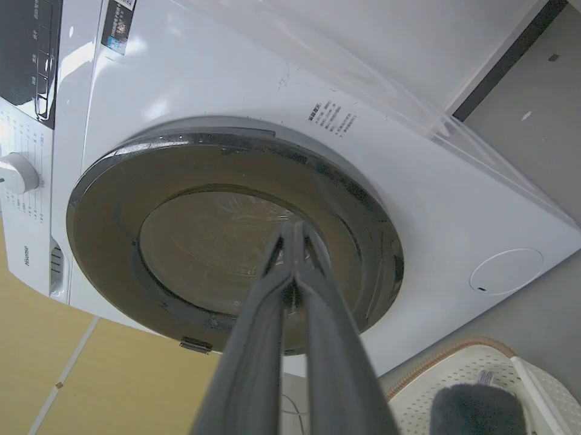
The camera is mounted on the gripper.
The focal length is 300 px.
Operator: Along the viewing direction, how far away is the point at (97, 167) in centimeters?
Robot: Approximately 33.5 cm.
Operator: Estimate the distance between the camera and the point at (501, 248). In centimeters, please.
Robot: About 44.3 cm from the camera.
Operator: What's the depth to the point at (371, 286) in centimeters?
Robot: The depth is 44.1 cm.
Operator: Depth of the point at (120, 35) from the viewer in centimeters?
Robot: Its depth is about 28.4 cm.
